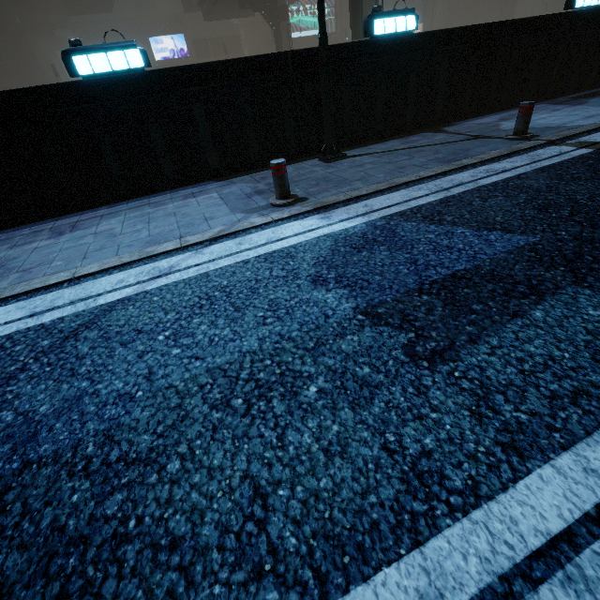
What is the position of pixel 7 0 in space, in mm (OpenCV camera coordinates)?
(-39459, -40343, 40406)

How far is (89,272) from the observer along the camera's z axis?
3527 millimetres

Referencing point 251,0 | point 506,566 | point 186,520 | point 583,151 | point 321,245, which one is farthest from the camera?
point 251,0

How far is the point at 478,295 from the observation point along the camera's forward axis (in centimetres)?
229

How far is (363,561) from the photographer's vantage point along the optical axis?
114 centimetres

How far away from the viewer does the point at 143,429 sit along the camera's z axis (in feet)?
5.70

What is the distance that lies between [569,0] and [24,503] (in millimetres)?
13993

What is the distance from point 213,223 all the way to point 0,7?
63041 millimetres

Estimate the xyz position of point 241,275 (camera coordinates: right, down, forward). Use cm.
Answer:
(-59, -25, 303)

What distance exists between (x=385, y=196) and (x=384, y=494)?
3.97 m

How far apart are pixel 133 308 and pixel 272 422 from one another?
1893 millimetres

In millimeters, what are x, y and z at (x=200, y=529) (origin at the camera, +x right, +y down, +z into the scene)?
(-432, 992, 1299)

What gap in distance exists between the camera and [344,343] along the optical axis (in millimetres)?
2072

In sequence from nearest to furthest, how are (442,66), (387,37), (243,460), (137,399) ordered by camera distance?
(243,460) → (137,399) → (387,37) → (442,66)

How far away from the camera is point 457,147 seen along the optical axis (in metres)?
5.97

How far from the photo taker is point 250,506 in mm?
1343

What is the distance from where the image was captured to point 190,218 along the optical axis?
15.3 feet

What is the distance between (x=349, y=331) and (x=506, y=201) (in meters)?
2.94

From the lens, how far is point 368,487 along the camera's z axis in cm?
134

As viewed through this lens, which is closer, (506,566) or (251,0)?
(506,566)

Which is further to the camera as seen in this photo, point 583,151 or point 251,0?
point 251,0

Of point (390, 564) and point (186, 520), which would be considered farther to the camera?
point (186, 520)

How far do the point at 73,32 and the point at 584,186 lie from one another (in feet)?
225
